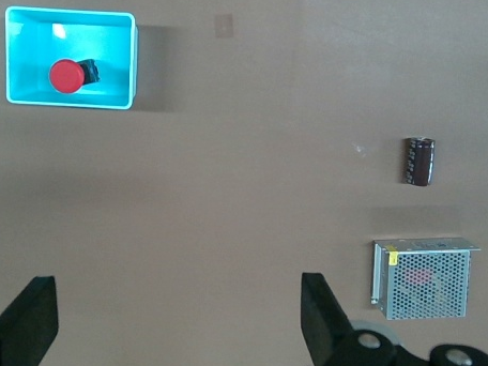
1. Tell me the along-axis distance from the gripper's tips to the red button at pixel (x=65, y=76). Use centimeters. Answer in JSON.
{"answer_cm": 31.2}
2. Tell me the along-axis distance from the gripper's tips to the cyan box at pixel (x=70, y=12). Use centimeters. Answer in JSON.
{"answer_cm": 31.5}
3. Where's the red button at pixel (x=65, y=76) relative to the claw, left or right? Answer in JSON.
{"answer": "left"}
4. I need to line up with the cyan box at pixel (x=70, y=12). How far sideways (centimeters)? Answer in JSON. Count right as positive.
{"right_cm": -14.5}
